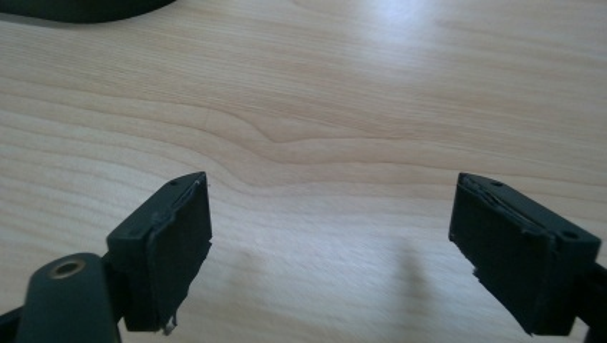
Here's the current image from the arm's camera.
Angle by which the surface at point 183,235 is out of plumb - 4°
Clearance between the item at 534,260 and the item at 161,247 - 3 inches
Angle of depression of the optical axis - 61°
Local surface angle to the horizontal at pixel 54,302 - 40°
